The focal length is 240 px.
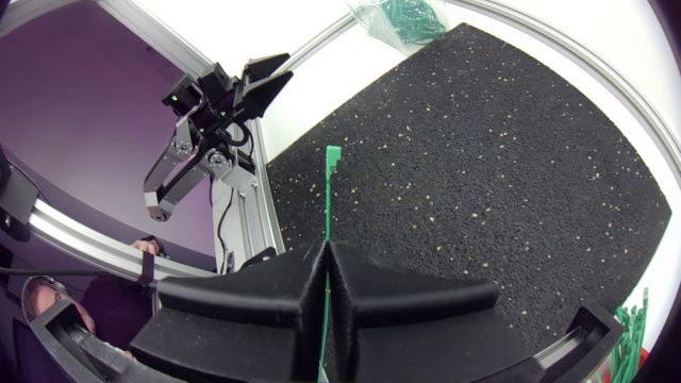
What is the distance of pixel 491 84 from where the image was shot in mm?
323

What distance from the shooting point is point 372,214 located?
0.352 m

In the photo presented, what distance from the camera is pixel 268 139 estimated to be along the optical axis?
0.623 metres

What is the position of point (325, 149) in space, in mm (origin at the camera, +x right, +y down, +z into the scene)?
(-11, -58, 470)

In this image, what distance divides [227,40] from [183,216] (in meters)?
1.314

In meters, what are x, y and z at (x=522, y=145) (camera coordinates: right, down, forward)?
(0.271, -0.048, 0.259)

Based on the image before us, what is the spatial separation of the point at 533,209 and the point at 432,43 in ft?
1.325

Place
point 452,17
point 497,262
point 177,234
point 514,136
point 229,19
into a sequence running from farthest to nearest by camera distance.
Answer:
point 177,234
point 229,19
point 452,17
point 514,136
point 497,262

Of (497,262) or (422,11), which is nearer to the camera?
(497,262)

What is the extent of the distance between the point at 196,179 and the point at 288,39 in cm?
55.7

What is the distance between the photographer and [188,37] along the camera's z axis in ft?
1.871

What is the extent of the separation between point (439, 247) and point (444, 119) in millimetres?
201

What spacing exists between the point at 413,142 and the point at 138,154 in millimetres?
1882

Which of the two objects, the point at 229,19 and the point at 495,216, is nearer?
the point at 495,216

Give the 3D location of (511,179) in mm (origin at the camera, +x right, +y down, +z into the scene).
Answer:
(239, 0, 255)

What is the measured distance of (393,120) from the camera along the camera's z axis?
0.407 m

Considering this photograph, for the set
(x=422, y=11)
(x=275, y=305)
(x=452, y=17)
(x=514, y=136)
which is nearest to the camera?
(x=275, y=305)

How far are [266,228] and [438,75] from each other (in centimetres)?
43.2

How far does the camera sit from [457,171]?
0.306m

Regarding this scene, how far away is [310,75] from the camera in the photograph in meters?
0.668

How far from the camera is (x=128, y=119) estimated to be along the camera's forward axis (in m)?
1.434

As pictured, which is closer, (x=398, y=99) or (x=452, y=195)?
(x=452, y=195)

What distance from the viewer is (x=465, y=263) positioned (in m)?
0.250
